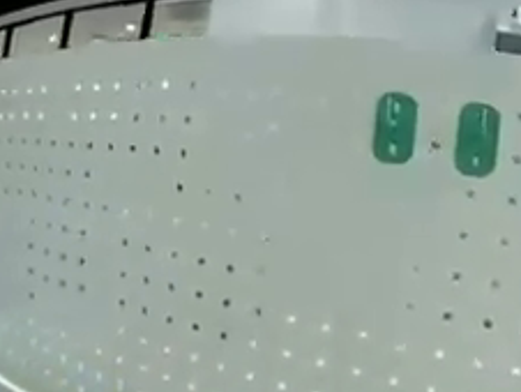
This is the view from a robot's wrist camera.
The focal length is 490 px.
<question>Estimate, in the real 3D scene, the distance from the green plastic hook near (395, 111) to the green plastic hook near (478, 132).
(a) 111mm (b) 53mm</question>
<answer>(b)</answer>
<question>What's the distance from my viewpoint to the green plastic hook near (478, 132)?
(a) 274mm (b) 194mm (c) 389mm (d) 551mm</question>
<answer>(a)</answer>
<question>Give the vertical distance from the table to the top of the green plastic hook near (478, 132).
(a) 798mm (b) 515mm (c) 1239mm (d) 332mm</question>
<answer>(d)</answer>
